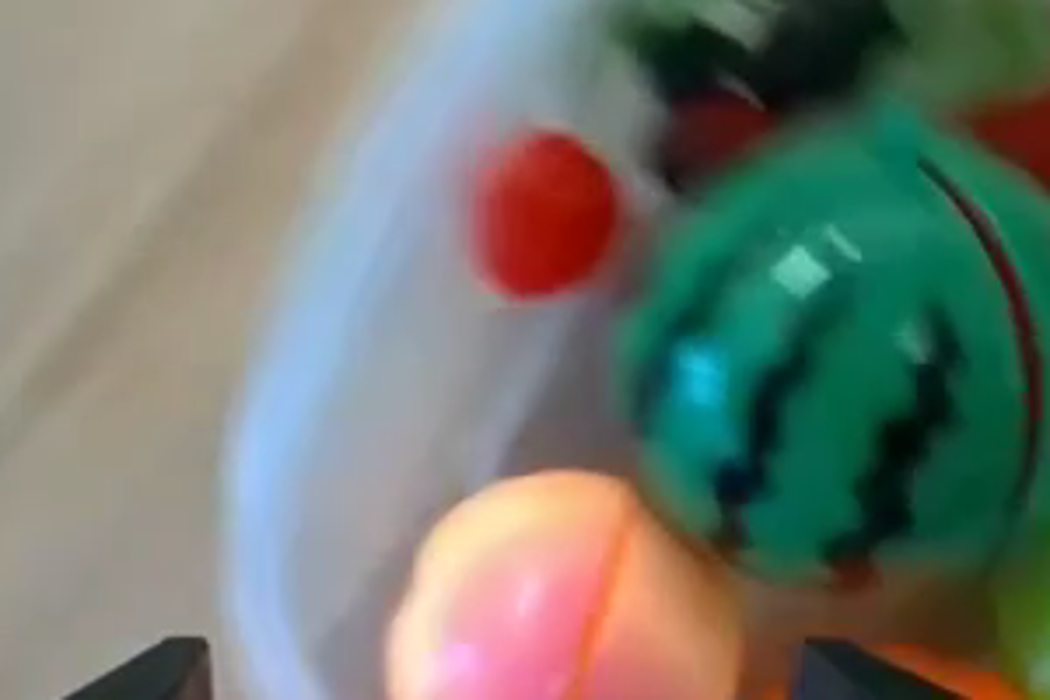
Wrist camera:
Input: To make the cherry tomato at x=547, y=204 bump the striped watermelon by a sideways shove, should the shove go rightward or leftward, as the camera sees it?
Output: Rightward
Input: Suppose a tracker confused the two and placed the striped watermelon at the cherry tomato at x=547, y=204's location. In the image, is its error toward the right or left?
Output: Left
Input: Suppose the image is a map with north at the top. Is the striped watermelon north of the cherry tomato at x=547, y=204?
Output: No
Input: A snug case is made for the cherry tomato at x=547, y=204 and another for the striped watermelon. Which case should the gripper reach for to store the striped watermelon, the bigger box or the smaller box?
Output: The bigger box
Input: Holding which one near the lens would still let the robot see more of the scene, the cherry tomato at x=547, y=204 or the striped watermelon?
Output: The cherry tomato
